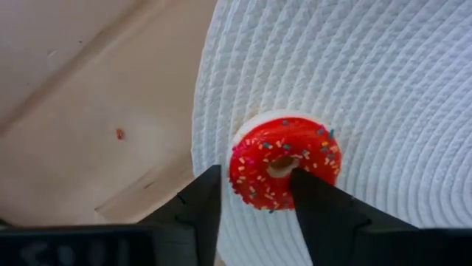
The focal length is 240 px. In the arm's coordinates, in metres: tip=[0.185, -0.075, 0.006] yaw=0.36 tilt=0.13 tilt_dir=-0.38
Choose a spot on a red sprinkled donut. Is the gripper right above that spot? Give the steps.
Red sprinkled donut: at (284, 162)
Going straight down, the gripper lands at: (260, 176)
Error right in the picture ~ 0.008 m
Error up in the picture ~ 0.013 m
Picture right, in the arm's axes = (cos(yaw), sin(yaw)) = (cos(0.36), sin(0.36)) = (0.936, 0.352)
Picture up, in the arm's axes = (-sin(yaw), cos(yaw)) = (-0.352, 0.936)
Move = error right * picture right + error up * picture up = 0.008 * (0.936, 0.352) + 0.013 * (-0.352, 0.936) = (0.003, 0.015) m
Target = tip + move = (0.185, -0.075) + (0.003, 0.015) = (0.188, -0.060) m
Length of the move = sqrt(0.003**2 + 0.015**2) = 0.015 m
Lined up (within 0.02 m)? 0.015 < 0.02, so yes
